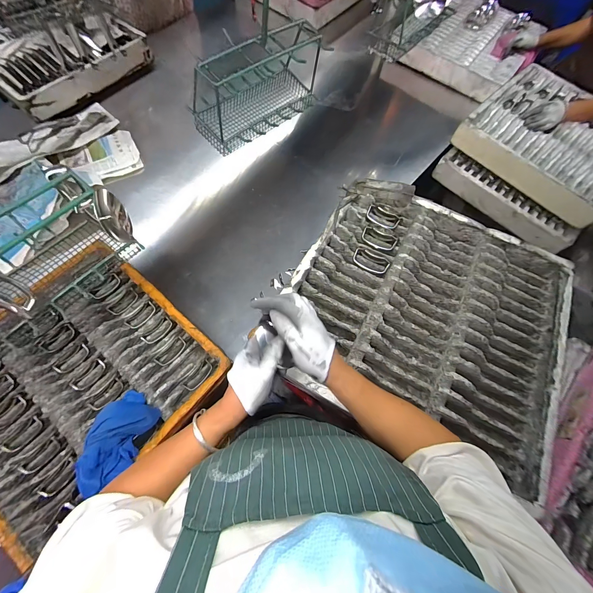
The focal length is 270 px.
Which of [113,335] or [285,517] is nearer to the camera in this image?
[285,517]

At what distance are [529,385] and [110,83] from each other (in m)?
1.627

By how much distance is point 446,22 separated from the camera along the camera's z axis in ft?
3.781

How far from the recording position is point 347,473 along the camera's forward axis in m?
0.264

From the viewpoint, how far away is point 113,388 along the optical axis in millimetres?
672

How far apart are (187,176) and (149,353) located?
695 mm

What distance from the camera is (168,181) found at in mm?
1006

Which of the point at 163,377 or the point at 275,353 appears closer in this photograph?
the point at 275,353

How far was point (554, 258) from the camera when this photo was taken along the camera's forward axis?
2.027ft

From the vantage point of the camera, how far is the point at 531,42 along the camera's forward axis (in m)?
1.063

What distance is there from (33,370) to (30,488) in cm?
25.6

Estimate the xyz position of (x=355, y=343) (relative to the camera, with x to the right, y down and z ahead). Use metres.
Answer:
(0.115, 0.091, 0.527)

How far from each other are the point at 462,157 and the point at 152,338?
1237 mm

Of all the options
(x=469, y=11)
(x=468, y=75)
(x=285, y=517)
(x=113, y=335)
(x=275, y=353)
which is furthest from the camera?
(x=469, y=11)

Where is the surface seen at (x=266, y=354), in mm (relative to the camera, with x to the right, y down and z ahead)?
(-40, 76, 357)

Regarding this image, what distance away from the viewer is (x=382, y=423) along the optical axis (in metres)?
0.364

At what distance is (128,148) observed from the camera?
97.7 centimetres

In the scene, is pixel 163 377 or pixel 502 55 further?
pixel 502 55

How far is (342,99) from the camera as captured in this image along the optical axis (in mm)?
1128

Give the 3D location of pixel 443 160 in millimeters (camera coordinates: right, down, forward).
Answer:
(553, -510, 1015)

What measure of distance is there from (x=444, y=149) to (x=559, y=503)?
1.094m

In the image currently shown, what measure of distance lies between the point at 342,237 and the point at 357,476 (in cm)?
50.8

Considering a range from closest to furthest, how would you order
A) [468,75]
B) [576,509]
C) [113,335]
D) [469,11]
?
1. [576,509]
2. [113,335]
3. [468,75]
4. [469,11]
